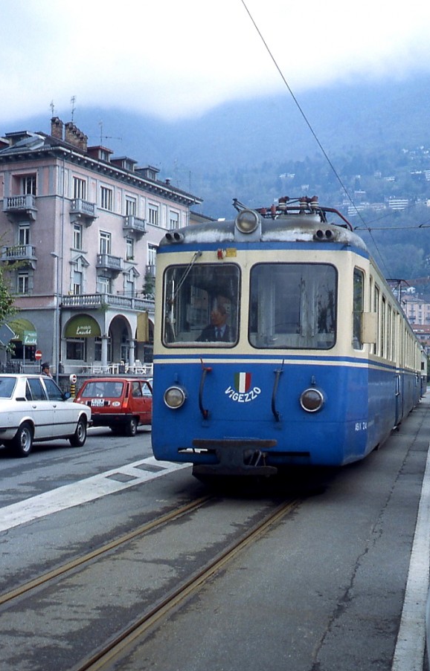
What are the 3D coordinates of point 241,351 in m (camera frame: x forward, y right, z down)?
(10.78, 0.31, 0.19)

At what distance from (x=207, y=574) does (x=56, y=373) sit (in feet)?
171

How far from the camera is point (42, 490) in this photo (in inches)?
484

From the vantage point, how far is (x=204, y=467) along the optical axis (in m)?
10.8

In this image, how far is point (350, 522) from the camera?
32.7ft

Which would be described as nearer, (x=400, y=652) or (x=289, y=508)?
(x=400, y=652)

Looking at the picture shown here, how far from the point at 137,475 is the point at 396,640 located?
28.7ft

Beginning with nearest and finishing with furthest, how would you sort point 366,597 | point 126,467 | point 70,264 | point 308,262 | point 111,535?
point 366,597
point 111,535
point 308,262
point 126,467
point 70,264

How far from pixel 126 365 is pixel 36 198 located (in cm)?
1241

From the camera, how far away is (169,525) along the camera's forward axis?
31.4 ft

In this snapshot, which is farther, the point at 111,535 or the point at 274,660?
the point at 111,535

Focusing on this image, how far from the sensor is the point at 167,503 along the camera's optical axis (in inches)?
439

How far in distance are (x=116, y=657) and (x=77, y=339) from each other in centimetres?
5776

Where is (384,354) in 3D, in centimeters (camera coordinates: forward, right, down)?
(1451, 269, 30)

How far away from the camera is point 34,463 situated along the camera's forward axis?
53.0 feet

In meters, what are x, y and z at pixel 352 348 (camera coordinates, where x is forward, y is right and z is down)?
(10.93, 1.65, 0.16)

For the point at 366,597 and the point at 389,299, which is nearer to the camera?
the point at 366,597

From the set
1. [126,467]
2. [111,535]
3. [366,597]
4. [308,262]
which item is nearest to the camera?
[366,597]

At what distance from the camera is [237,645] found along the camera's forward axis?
5.43 meters

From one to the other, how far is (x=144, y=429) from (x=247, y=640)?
2079cm

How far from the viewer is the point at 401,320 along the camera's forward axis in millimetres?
20722

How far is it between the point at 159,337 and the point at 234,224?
1.67 m

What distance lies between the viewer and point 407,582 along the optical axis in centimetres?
713
